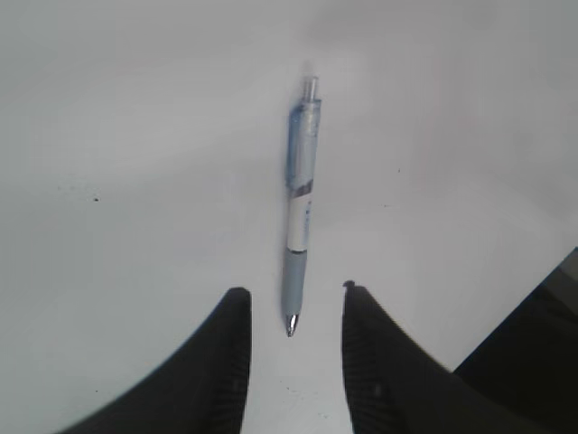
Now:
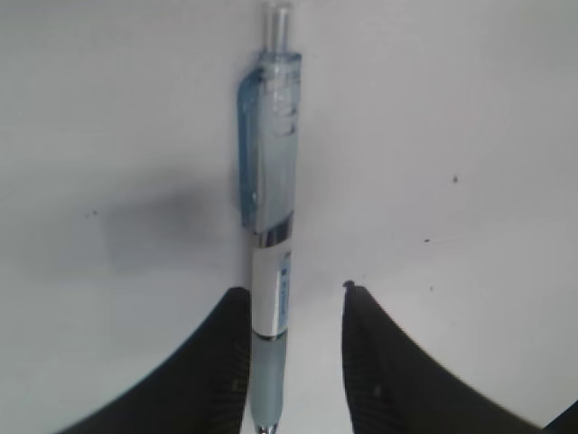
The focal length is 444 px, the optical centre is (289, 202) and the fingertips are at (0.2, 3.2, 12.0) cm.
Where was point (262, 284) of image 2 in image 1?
[294, 218]
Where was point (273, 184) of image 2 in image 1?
[303, 163]
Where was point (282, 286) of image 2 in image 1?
[306, 220]
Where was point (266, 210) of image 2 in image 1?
[299, 176]
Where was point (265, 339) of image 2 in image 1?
[294, 253]
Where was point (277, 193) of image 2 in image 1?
[305, 168]
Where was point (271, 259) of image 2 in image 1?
[300, 204]
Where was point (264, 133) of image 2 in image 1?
[301, 136]
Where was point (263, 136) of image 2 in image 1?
[300, 138]
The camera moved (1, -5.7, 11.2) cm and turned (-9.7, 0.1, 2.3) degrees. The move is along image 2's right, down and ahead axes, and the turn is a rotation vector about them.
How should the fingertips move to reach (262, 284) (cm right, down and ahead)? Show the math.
Same point in image 1: (294, 218)
Lens distortion: small
Without the rotation = (294, 218) rotated by (9.7, -0.1, -2.3) degrees = (292, 142)
Shift in y = 142 - 284 = -142 px
Pixels from centre = 142 - 202 = -60 px
Depth = (focal length * move down - pixels from centre * move ahead) / shift = (444 * (-5.7) - (-60) * 11.2) / (-142) = (-2530.8 - (-672)) / (-142) = -1858.8 / (-142) = 13.1 cm
Right of the camera = (x - centre x) * depth / focal length = (262 - 289) * 13.1 / 444 = -0.8 cm
Down from the camera = (y - centre y) * depth / focal length = (284 - 202) * 13.1 / 444 = 2.4 cm
From the fingertips = (right, down, depth) - fingertips = (-0.8, 2.4, 13.1) - (0.2, 3.2, 12.0) = (-1.0, -0.8, 1.1) cm
Between the fingers? maybe
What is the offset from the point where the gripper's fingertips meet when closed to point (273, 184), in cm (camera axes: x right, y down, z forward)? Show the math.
Same point in image 1: (303, 163)
Lens distortion: small
Without the rotation = (303, 163) rotated by (9.7, -0.1, -2.3) degrees = (299, 85)
Shift in y = 85 - 184 = -99 px
Pixels from centre = 85 - 202 = -117 px
Depth = (focal length * move down - pixels from centre * move ahead) / shift = (444 * (-5.7) - (-117) * 11.2) / (-99) = (-2530.8 - (-1310.4)) / (-99) = -1220.4 / (-99) = 12.3 cm
Right of the camera = (x - centre x) * depth / focal length = (273 - 289) * 12.3 / 444 = -0.4 cm
Down from the camera = (y - centre y) * depth / focal length = (184 - 202) * 12.3 / 444 = -0.5 cm
From the fingertips = (right, down, depth) - fingertips = (-0.4, -0.5, 12.3) - (0.2, 3.2, 12.0) = (-0.6, -3.7, 0.3) cm
Between the fingers? no
